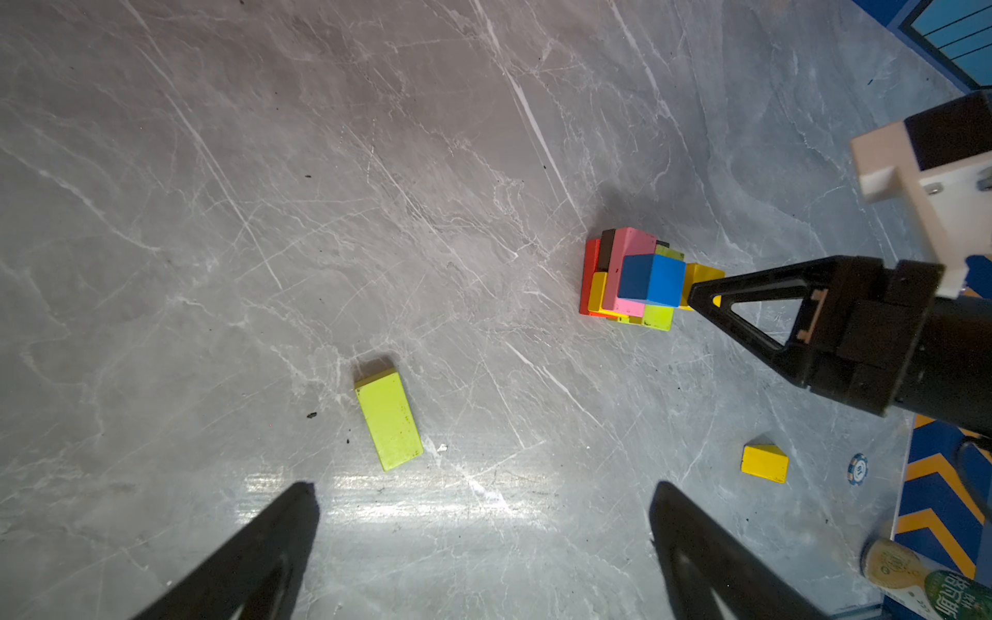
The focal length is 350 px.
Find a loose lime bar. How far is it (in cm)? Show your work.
Position in the image: (389, 421)
Endpoints: (374, 375), (405, 462)
Span in pixels = sqrt((405 - 374)^2 + (462 - 375)^2) = 92 px
True span ≈ 6.3 cm
Distance = focal length * true span / span in pixels = 350 * 6.3 / 92 = 24.0 cm
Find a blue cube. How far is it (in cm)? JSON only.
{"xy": [650, 283], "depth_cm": 23.3}
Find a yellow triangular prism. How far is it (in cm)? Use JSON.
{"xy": [765, 463], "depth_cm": 37.9}
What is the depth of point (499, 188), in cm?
27.2
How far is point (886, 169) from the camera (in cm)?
17.9
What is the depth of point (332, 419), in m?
0.24
